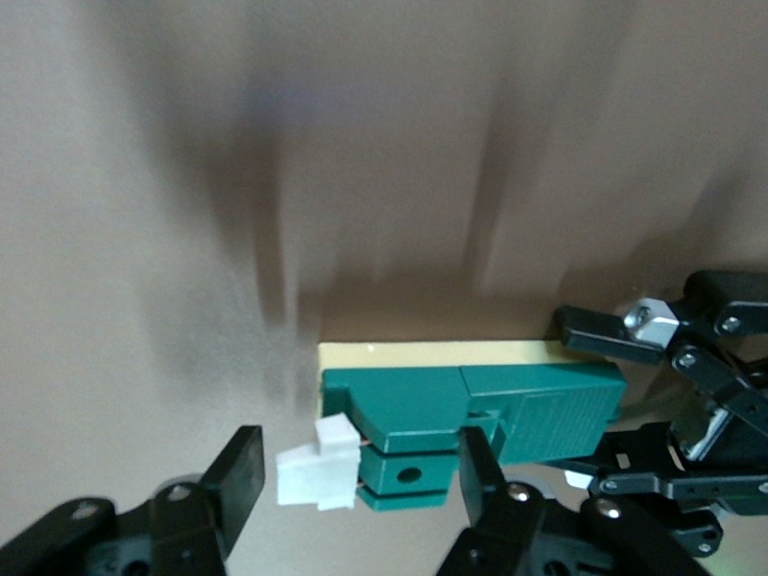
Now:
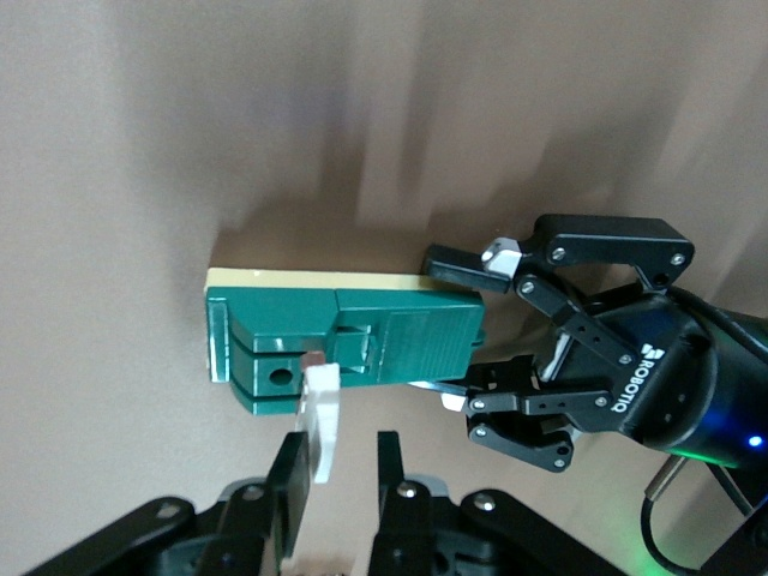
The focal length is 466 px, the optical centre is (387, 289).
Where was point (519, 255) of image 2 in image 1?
[675, 322]
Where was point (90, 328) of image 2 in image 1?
[188, 409]
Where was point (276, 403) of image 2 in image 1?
[400, 501]
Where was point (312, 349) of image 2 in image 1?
[445, 446]
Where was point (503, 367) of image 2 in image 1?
[633, 439]
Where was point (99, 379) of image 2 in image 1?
[194, 459]
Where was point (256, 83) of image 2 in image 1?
[382, 144]
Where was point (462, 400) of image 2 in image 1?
[590, 478]
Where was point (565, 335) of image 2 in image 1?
[723, 411]
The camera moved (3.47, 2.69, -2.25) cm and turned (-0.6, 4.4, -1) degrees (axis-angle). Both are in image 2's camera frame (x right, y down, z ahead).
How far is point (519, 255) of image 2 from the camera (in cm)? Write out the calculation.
Same point in image 1: (675, 322)
Lens distortion: small
Without the rotation = (675, 322) rotated by (0.6, -4.4, 1) degrees = (627, 320)
Disparity in x = 627 - 519 = 108 px
Pixels from centre = 627 - 387 = 240 px
Depth = (focal length * move right - pixels from centre * move ahead) / disparity = (466 * 3.47 - 240 * (-2.25)) / 108 = (1617.02 - (-540)) / 108 = 2157.02 / 108 = 20.0 cm
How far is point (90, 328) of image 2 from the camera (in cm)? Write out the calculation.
Same point in image 1: (188, 409)
Lens distortion: small
Without the rotation = (188, 409) rotated by (0.6, -4.4, 1) degrees = (143, 404)
Disparity in y = 404 - 328 = 76 px
Pixels from centre = 404 - 289 = 115 px
Depth = (focal length * move down - pixels from centre * move ahead) / disparity = (466 * 2.69 - 115 * (-2.25)) / 76 = (1253.54 - (-258.75)) / 76 = 1512.29 / 76 = 19.9 cm
